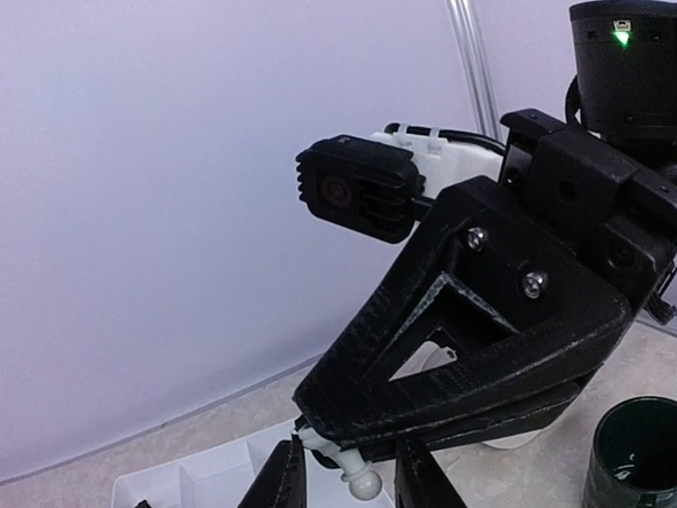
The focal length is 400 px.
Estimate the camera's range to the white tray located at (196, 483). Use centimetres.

37.4 centimetres

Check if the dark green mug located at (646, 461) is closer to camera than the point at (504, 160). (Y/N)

N

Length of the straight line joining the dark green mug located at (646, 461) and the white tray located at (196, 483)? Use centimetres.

43.6 centimetres

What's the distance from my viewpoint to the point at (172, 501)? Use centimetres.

35.1 centimetres

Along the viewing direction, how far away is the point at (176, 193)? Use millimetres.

471 millimetres

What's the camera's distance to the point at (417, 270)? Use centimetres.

10.7 centimetres

